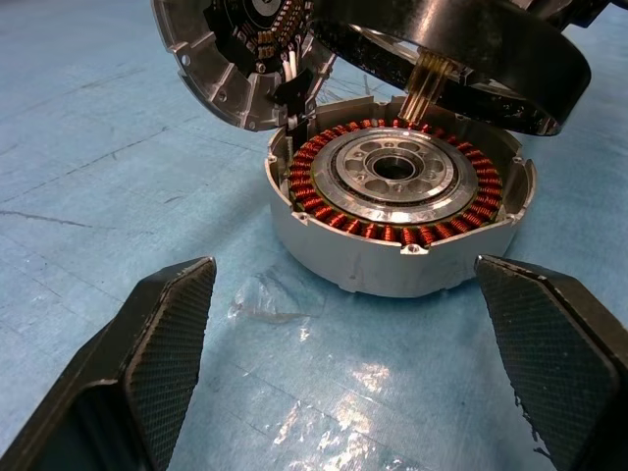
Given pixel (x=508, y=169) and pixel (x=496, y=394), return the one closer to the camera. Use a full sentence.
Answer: In this photo, of pixel (x=508, y=169) and pixel (x=496, y=394), the one closer to the camera is pixel (x=496, y=394).
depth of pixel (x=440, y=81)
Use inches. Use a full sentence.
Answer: Pixel (x=440, y=81) appears at a camera distance of 4.9 inches.
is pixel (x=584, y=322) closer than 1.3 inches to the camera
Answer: no
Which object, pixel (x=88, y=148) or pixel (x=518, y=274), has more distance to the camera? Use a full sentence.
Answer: Of pixel (x=88, y=148) and pixel (x=518, y=274), the more remote from the camera is pixel (x=88, y=148).
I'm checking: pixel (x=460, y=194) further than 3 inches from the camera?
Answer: yes
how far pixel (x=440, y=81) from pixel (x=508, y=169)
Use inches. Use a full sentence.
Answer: From pixel (x=440, y=81) to pixel (x=508, y=169) it is 1.7 inches.
